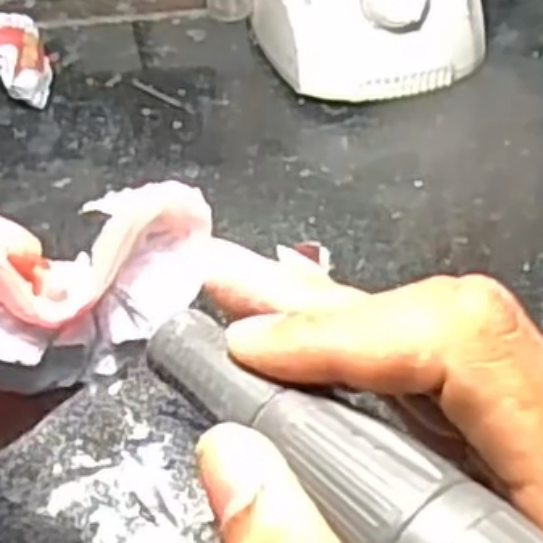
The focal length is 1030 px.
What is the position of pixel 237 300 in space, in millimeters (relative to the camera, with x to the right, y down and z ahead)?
(-7, 6, 227)

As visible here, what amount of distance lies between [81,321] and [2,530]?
0.15m

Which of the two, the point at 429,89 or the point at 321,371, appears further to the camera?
the point at 429,89

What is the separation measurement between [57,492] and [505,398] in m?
0.23

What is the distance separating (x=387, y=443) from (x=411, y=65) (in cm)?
36.7

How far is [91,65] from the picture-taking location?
58.9cm

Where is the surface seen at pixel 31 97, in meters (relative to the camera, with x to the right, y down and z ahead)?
(-0.126, -0.092, 0.533)

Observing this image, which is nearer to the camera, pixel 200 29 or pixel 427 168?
pixel 427 168

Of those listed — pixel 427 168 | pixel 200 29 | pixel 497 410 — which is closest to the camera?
pixel 497 410

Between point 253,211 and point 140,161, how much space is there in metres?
0.07

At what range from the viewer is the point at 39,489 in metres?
0.36

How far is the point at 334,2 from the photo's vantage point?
51.2 centimetres

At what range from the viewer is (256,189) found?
491mm

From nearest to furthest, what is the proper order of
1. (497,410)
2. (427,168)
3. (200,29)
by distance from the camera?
(497,410) < (427,168) < (200,29)

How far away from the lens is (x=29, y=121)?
54.7 cm

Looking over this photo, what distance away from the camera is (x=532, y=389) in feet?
0.56

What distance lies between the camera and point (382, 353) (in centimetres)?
18.0

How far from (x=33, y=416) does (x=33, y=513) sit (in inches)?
4.36

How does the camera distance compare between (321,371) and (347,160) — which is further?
(347,160)

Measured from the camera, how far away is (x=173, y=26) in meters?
0.61

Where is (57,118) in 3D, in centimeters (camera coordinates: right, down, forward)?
(-11.5, -8.2, 54.4)

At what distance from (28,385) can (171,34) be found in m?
0.41

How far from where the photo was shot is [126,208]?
219 mm
